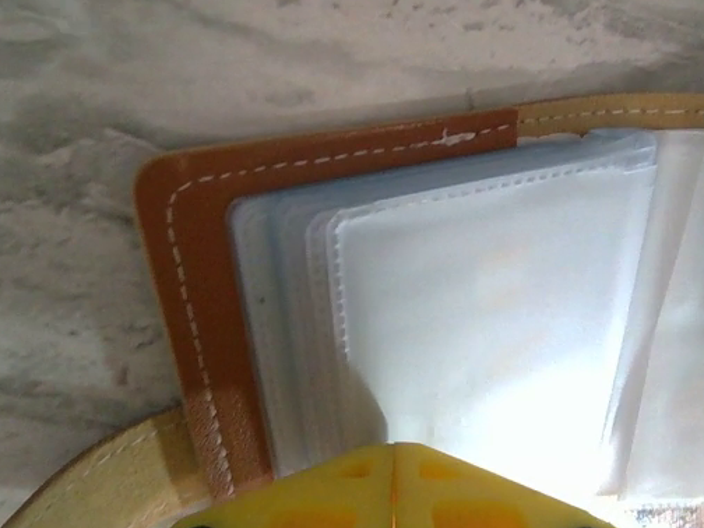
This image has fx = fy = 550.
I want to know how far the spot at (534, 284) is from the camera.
Around 86 mm
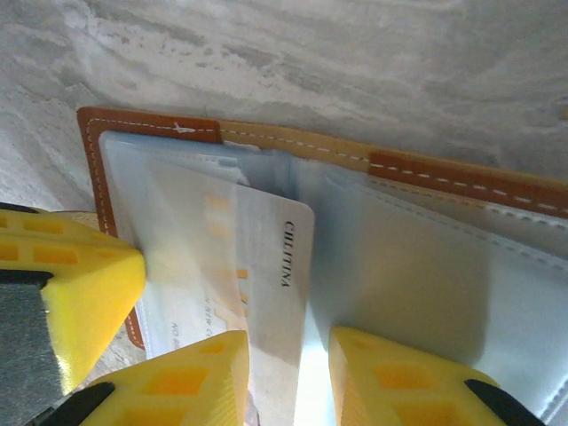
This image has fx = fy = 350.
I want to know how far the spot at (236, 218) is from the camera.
Around 88 mm
